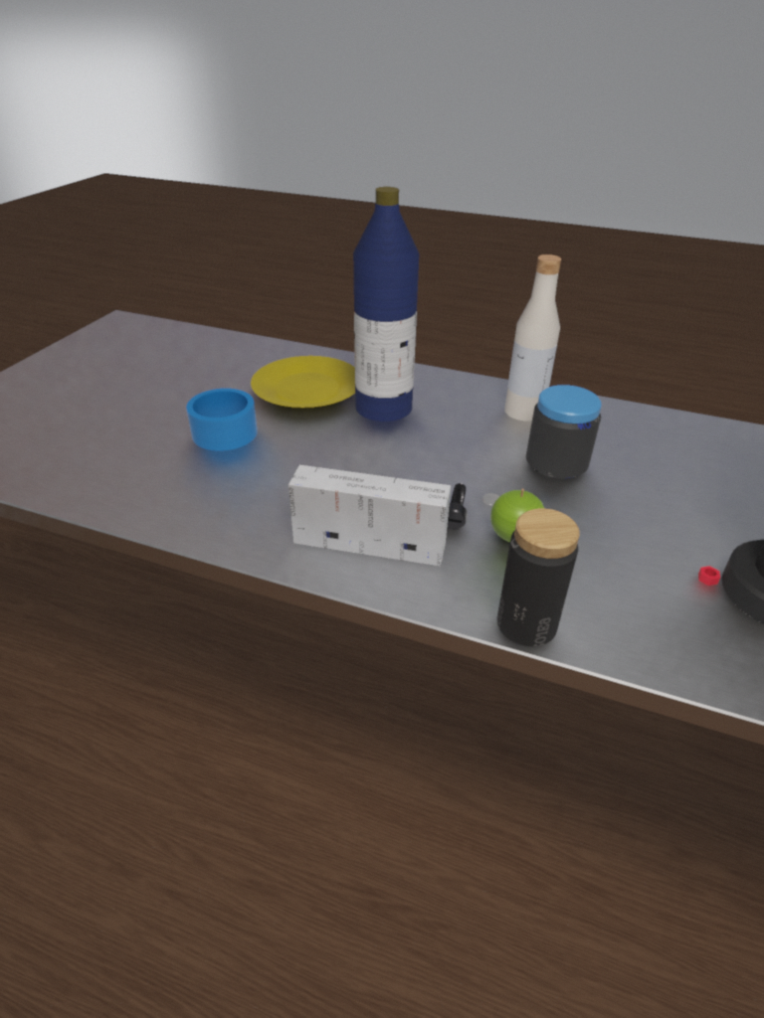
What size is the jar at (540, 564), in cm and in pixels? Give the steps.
Physical size ≈ 13.8 cm
Endpoints: (526, 645), (550, 509)
Size in pixels = √((550 − 526)² + (645 − 509)²) = 138 px
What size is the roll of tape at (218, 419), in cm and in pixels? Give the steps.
Physical size ≈ 9.0 cm
Endpoints: (189, 423), (255, 415)
Size in pixels = √((255 − 189)² + (423 − 415)²) = 66 px
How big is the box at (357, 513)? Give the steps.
Physical size ≈ 17.3 cm
Endpoints: (291, 504), (445, 525)
Size in pixels = √((445 − 291)² + (525 − 504)²) = 155 px
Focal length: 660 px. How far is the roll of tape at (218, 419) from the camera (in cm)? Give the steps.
Depth = focal length × physical size ÷ size in pixels = 660 × 9.0 ÷ 66 = 90.0 cm
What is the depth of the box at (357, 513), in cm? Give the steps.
Depth = focal length × physical size ÷ size in pixels = 660 × 17.3 ÷ 155 = 73.7 cm
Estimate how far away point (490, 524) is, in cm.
79.9
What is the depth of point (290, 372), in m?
1.097
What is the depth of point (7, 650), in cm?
166.4
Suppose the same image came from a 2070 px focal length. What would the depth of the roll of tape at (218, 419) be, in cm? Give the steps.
Depth = focal length × physical size ÷ size in pixels = 2070 × 9.0 ÷ 66 = 282.3 cm
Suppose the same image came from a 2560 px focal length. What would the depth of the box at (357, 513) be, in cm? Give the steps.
Depth = focal length × physical size ÷ size in pixels = 2560 × 17.3 ÷ 155 = 285.7 cm
